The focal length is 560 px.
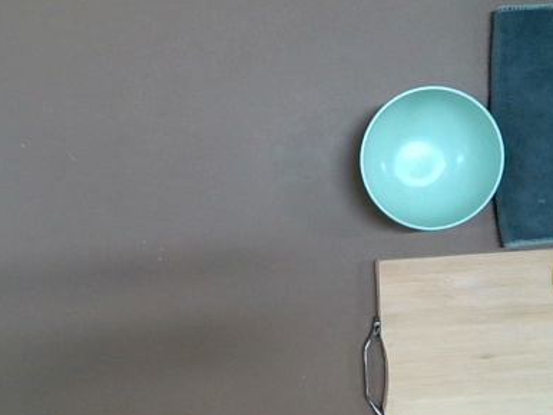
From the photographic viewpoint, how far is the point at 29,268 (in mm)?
578

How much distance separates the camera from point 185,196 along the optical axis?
577 millimetres

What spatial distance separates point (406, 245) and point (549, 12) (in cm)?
27.2

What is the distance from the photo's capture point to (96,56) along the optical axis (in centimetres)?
57.2

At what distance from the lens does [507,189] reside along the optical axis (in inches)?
22.68

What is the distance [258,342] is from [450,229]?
0.233 metres

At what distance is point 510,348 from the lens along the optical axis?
574 mm

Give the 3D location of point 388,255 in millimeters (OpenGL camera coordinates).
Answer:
(116, -50, -582)

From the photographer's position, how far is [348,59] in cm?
57.4

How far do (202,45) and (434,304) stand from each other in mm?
357

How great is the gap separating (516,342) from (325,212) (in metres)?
0.238

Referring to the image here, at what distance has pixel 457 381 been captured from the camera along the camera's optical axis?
57.5cm

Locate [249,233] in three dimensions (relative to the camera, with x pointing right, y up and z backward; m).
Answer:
(-0.028, -0.028, -0.579)

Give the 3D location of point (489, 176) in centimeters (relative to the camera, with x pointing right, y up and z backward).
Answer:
(20.2, 2.9, -53.6)

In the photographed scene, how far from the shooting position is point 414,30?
0.574m

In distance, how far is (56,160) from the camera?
57.5 centimetres

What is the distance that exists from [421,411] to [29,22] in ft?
1.892

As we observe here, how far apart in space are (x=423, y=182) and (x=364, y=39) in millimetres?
157

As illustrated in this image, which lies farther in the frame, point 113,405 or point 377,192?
point 113,405
